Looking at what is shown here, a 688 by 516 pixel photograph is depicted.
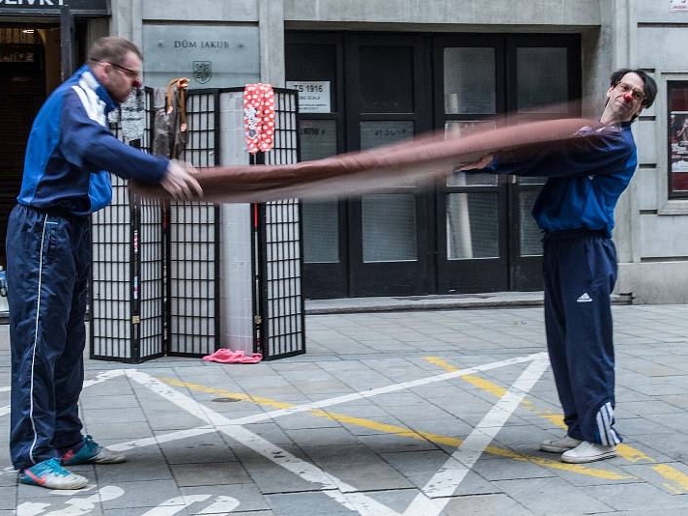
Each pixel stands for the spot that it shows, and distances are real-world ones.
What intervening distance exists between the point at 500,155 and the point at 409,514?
6.36 ft

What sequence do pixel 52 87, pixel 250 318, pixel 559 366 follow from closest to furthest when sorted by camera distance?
pixel 559 366 < pixel 250 318 < pixel 52 87

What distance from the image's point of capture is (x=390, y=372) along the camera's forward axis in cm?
816

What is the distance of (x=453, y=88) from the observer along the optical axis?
13.0 m

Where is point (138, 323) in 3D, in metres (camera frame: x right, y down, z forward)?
(-1.73, 0.55, 8.69)

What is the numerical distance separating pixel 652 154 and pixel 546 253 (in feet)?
26.1

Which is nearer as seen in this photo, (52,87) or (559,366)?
(559,366)

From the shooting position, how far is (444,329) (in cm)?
1067

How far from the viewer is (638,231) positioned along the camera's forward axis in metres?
12.9

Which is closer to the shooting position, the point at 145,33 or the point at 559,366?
the point at 559,366

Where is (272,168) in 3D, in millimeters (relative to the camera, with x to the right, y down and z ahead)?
(-363, -450, 5211)

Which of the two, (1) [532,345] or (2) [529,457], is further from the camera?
(1) [532,345]

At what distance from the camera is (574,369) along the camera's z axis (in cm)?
543

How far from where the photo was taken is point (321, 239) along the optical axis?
12.5m

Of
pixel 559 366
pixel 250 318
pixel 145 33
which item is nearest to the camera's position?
pixel 559 366

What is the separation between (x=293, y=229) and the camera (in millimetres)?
9086

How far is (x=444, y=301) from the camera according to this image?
12345mm

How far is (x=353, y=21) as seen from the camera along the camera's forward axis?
12149 millimetres

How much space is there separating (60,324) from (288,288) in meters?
4.07

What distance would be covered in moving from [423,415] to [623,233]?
7.06 metres

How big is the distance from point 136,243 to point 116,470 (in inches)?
144

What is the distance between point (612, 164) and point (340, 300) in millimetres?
7316

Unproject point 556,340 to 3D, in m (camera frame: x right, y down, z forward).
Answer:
(1.16, 0.45, 5.64)
